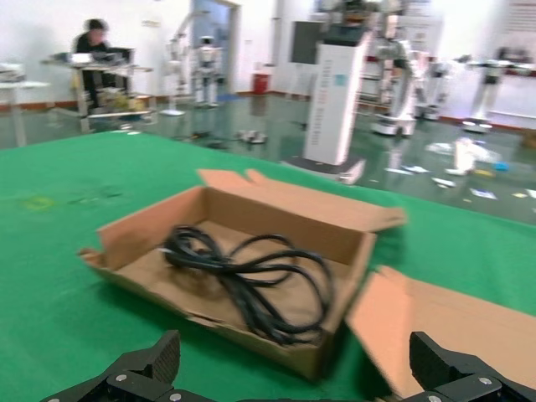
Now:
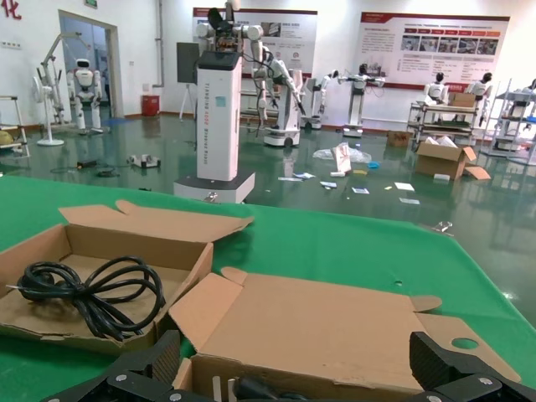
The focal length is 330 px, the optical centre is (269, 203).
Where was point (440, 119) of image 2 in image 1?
out of view
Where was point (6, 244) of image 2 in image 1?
[145, 199]
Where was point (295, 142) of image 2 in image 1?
[407, 132]
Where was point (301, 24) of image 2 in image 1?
[431, 1]
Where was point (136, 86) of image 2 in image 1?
[250, 65]
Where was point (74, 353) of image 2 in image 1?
[218, 342]
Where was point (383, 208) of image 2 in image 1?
[510, 219]
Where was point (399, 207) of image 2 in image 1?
[532, 220]
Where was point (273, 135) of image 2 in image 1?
[383, 122]
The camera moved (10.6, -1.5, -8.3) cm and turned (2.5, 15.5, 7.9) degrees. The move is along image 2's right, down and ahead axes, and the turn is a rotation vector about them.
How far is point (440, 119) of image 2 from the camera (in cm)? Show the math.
In image 1: out of view, so can't triangulate
Depth by eye ≈ 568.2 cm
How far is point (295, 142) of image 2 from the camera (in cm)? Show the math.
In image 1: (407, 132)
Lens distortion: small
Without the rotation = (407, 132) rotated by (-2.5, -15.5, -7.9) degrees = (301, 140)
Parallax in x = 301 - 295 = 6 px, too small to triangulate
Depth by eye ≈ 558.0 cm
